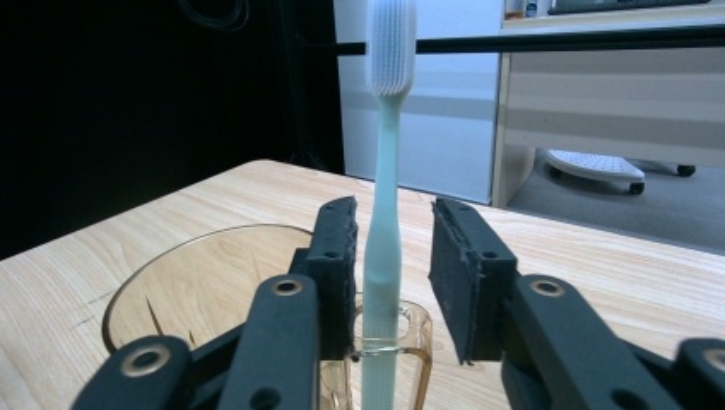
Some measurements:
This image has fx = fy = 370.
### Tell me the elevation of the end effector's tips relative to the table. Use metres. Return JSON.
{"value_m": 0.117}

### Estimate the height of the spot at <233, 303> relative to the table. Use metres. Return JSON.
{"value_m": 0.060}

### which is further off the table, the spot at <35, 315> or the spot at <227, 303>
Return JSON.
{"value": "spot at <227, 303>"}

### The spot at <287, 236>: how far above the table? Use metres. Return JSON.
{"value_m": 0.094}

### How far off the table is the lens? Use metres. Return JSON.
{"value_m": 0.172}

